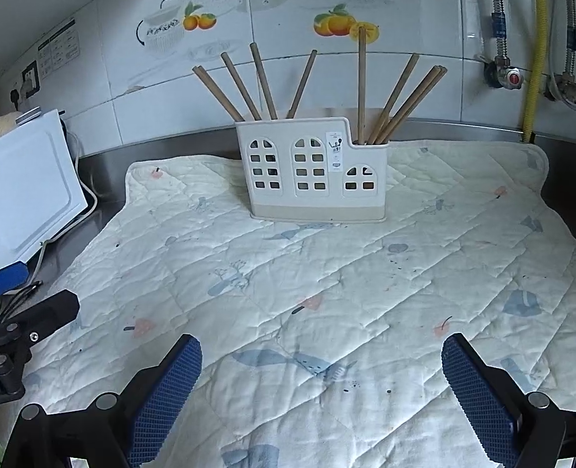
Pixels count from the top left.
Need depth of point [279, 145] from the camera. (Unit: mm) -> Maybe 374 millimeters.
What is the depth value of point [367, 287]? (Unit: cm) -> I'd say 29.6 centimeters.
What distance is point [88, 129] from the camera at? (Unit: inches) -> Roughly 23.0 inches.
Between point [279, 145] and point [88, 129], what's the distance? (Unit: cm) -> I get 52.2 centimeters.
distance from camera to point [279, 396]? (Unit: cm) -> 21.0 centimeters or so.
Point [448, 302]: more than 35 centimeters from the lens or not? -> no
